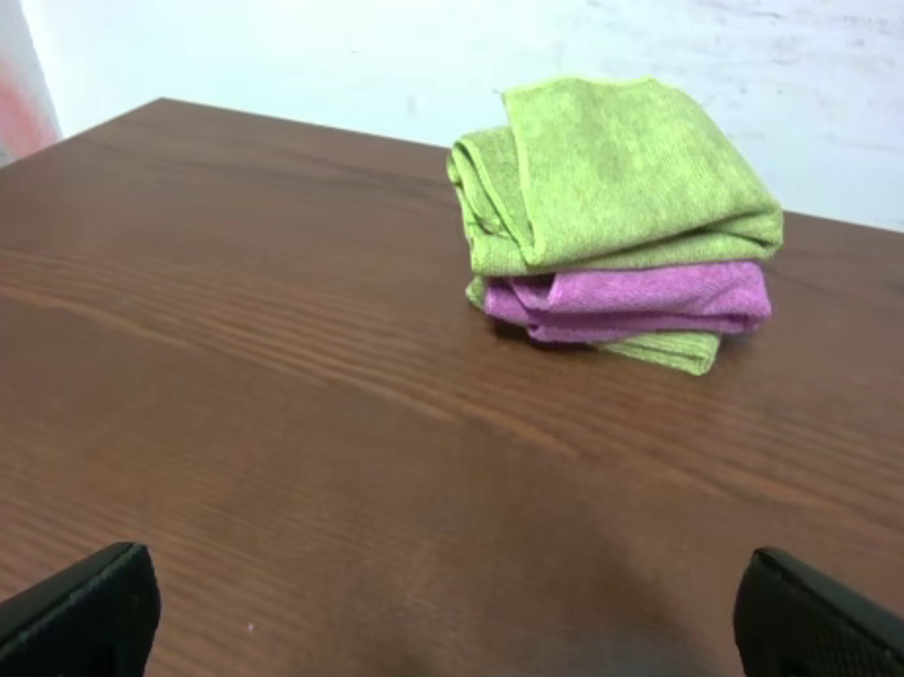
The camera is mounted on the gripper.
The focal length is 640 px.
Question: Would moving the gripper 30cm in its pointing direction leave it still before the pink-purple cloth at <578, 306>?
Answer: no

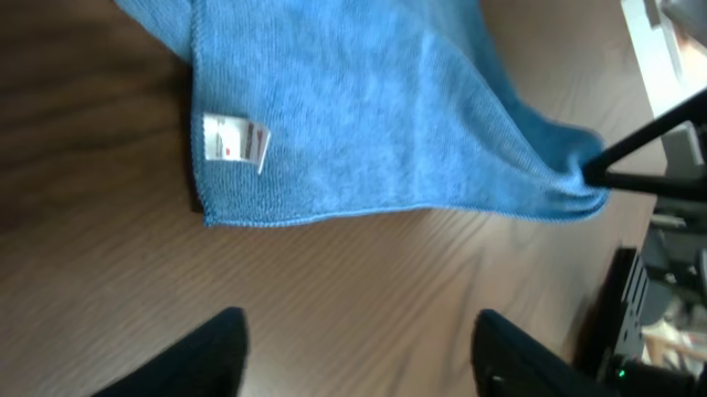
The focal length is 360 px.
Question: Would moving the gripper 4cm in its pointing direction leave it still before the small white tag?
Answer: yes

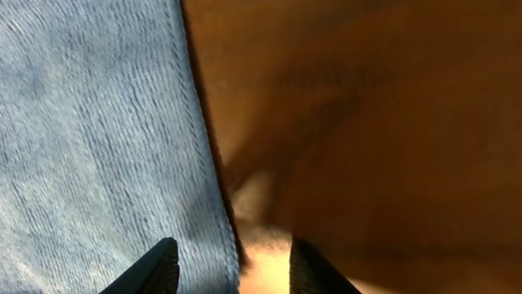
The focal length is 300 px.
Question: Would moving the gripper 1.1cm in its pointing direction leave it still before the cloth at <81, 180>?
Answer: yes

